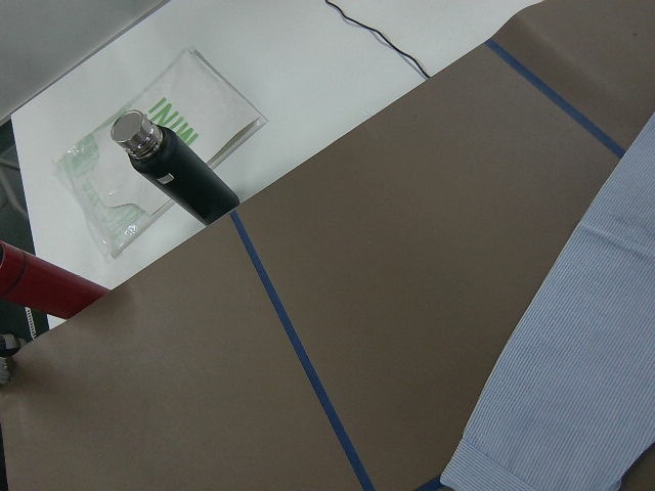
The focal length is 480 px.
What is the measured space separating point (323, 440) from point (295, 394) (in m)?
0.056

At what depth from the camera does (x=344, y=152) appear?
61.4cm

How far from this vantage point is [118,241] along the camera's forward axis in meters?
0.820

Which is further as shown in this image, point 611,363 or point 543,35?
point 543,35

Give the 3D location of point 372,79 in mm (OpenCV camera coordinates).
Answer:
(73, -280, 789)

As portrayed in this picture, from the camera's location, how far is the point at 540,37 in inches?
23.12

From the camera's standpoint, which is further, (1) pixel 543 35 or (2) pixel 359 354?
(1) pixel 543 35

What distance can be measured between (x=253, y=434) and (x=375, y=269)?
220 millimetres

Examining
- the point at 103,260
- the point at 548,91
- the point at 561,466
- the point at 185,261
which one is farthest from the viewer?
the point at 103,260

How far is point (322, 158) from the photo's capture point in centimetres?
62.1

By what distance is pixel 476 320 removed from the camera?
479 millimetres

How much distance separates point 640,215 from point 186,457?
533 mm

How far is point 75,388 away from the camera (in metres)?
0.601

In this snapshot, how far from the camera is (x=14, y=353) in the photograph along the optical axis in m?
0.669

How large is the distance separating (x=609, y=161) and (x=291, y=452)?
449 millimetres

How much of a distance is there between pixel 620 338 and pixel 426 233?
0.211 m

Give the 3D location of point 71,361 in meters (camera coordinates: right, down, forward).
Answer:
(-0.335, 0.148, 0.621)

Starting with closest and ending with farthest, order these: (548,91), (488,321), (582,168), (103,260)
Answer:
(488,321) < (582,168) < (548,91) < (103,260)

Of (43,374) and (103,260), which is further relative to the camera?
(103,260)

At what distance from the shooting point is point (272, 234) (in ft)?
1.966

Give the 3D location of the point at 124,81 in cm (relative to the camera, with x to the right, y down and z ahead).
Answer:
(-42.8, -35.1, 99.9)

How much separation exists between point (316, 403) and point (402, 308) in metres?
0.134

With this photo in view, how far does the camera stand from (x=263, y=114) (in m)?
0.835
